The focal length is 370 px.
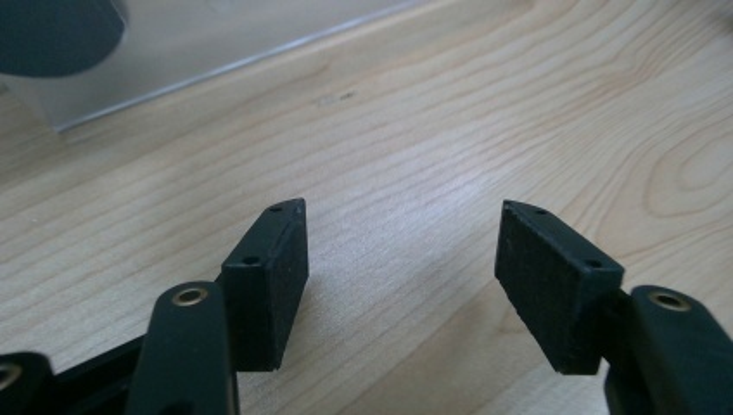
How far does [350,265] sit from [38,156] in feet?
0.39

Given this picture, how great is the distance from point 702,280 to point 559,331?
0.09 metres

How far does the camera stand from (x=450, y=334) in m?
0.11

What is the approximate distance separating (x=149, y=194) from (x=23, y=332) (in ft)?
0.17

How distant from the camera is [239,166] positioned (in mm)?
136

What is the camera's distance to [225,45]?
153 mm

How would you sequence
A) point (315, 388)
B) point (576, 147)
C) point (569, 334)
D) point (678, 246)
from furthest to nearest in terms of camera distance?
point (576, 147) → point (678, 246) → point (315, 388) → point (569, 334)

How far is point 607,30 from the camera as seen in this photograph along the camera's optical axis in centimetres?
19.9

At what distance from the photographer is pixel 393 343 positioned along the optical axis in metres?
0.11

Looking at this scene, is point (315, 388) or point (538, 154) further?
point (538, 154)

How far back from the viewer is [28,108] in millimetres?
142

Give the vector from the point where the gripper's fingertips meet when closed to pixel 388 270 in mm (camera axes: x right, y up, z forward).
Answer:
(-3, -14, 6)

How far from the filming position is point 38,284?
109 mm

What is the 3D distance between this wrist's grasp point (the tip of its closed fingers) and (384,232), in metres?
0.01

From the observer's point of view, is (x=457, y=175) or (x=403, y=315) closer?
(x=403, y=315)

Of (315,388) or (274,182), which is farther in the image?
(274,182)

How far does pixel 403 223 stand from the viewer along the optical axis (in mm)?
127

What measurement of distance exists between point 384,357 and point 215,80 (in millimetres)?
131

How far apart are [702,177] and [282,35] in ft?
0.60

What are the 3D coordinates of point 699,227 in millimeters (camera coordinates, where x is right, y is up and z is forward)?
(120, -6, 134)

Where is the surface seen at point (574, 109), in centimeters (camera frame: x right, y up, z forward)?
(9.1, 4.4, 16.3)

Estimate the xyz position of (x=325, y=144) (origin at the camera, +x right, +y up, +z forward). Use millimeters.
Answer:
(-16, 25, 144)

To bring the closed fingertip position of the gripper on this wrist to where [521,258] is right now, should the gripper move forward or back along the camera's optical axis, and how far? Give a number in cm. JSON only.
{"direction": "back", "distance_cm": 2.6}

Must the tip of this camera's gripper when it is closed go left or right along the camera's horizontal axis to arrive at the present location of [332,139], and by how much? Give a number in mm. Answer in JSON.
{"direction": "left", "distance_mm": 23}

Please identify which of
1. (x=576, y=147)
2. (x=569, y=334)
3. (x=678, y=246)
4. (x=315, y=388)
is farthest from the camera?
(x=576, y=147)

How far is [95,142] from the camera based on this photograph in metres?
0.14

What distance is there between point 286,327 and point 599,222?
116mm
